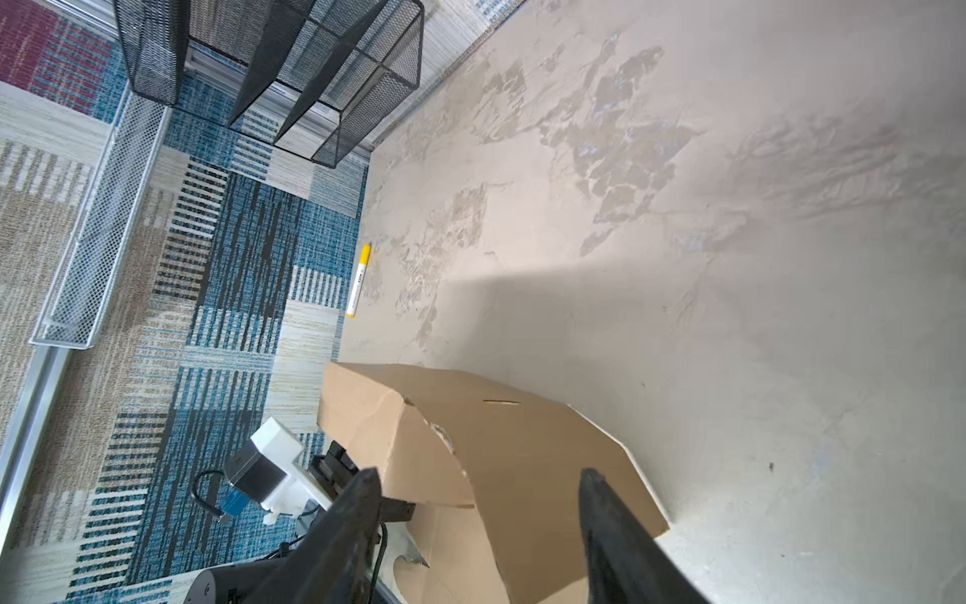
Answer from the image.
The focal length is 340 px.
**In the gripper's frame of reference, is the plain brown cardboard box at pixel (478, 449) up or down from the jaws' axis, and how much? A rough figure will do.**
down 6 centimetres

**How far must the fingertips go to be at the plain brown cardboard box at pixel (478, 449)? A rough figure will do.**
9 centimetres

